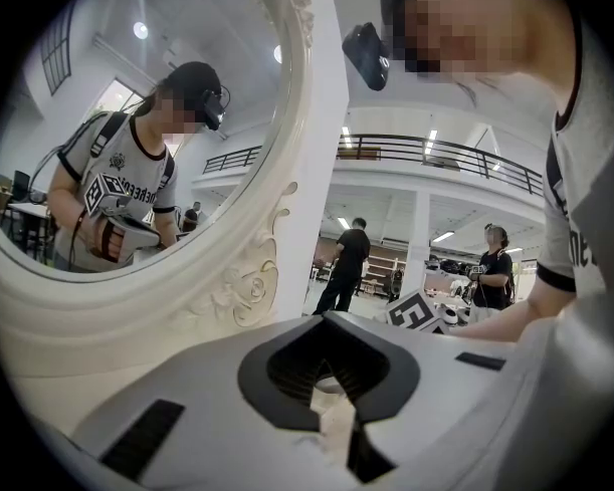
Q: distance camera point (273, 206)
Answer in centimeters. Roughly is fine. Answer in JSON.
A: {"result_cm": 27}
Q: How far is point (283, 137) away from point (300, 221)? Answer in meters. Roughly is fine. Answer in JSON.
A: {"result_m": 0.22}
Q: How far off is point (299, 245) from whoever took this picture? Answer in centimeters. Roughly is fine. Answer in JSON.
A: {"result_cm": 44}
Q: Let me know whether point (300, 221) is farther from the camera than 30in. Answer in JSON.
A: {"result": false}
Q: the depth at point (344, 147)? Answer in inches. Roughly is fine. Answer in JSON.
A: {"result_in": 105}
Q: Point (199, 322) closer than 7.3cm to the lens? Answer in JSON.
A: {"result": false}
